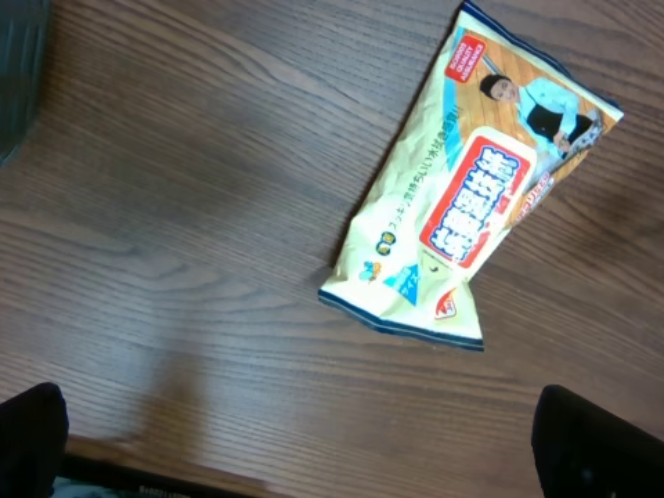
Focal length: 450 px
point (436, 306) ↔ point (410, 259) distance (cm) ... 4
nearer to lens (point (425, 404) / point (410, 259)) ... point (410, 259)
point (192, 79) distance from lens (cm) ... 29
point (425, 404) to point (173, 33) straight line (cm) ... 37
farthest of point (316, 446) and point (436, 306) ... point (316, 446)
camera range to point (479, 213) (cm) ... 32
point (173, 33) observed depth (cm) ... 28
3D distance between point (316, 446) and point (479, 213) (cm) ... 26
